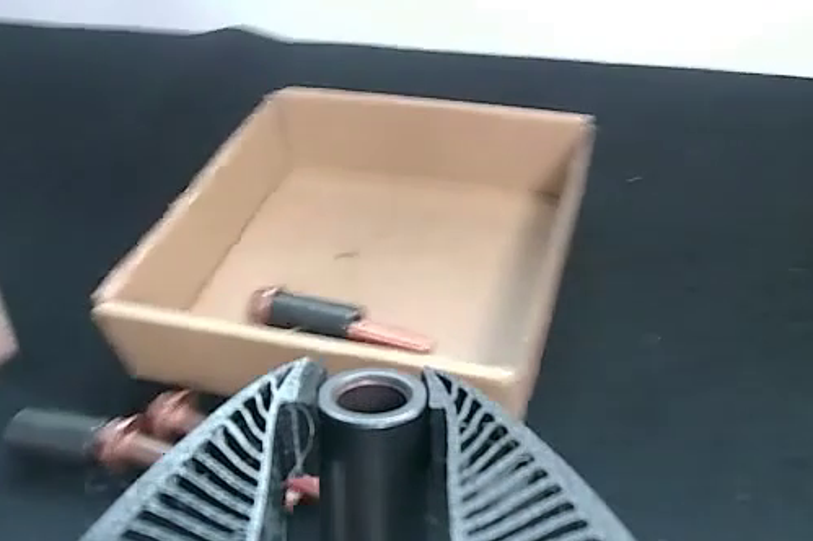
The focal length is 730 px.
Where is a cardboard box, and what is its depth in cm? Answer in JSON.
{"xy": [424, 212], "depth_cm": 35.6}
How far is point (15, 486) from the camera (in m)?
0.262
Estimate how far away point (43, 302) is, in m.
0.332
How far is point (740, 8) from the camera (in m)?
0.403
